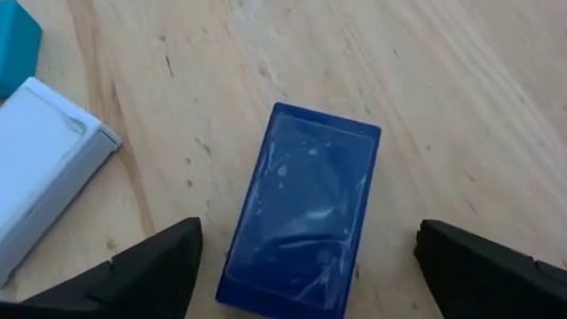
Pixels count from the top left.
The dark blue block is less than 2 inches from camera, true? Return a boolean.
false

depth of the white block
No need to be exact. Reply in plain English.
Somewhere near 4 inches.

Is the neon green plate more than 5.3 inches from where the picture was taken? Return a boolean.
This image doesn't seem to have a neon green plate in it.

